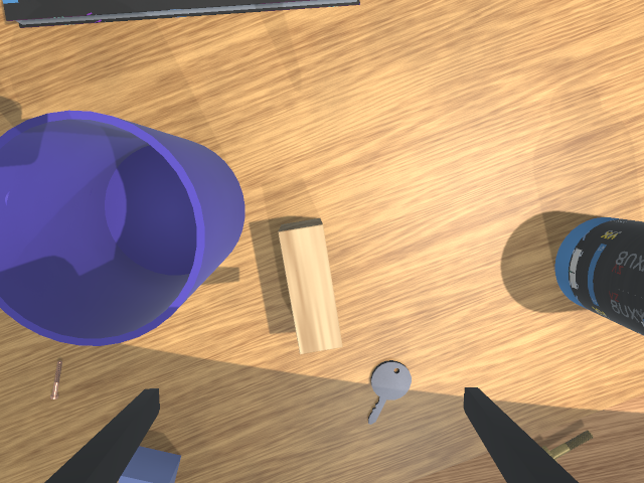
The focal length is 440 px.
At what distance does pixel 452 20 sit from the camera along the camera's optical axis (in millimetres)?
264

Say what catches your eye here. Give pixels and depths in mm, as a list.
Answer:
- mug (108, 224): 270 mm
- bolt (56, 381): 284 mm
- block (310, 286): 246 mm
- key (388, 384): 294 mm

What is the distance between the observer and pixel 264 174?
10.75 inches

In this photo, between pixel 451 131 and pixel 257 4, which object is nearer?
pixel 257 4

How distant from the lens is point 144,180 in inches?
10.50

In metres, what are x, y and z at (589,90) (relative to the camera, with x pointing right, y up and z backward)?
(0.168, 0.095, -0.273)

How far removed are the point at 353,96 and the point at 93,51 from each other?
0.157 m

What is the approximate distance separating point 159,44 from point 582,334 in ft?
1.087

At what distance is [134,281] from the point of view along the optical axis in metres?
0.248

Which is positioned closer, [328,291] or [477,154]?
[328,291]

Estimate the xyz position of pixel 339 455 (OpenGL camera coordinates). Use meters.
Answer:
(0.012, -0.149, -0.304)

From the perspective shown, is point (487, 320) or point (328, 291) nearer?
point (328, 291)

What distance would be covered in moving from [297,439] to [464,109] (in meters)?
0.245

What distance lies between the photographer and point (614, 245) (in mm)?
244

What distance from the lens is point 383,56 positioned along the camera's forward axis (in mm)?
266

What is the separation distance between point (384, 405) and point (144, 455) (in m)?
0.164

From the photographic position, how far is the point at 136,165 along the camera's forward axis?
26.5cm

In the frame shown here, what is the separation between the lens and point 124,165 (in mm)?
265
